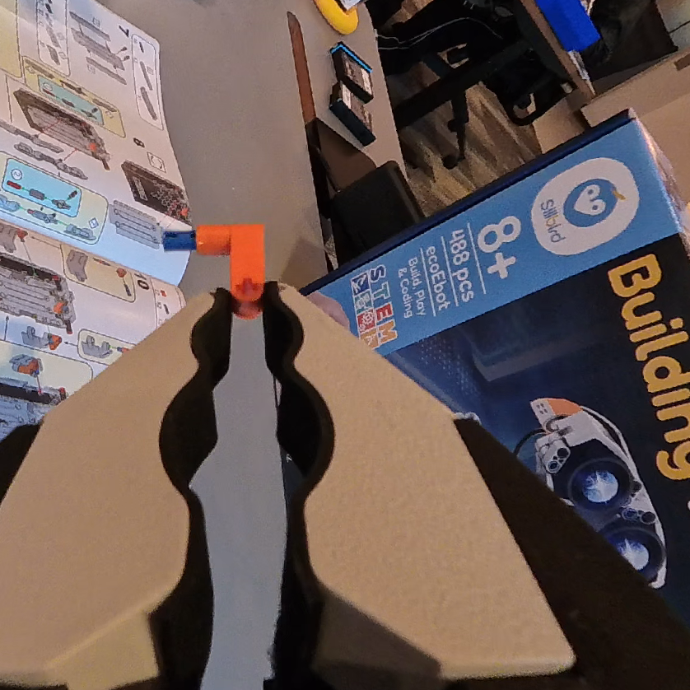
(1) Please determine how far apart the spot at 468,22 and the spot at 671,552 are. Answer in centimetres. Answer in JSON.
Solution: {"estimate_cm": 282.3}
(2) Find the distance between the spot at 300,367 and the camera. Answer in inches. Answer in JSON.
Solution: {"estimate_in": 4.2}
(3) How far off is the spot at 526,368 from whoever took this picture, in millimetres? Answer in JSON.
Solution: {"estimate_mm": 305}
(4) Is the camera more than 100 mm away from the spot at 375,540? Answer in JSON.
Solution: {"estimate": false}
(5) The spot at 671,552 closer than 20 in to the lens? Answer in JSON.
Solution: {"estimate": true}
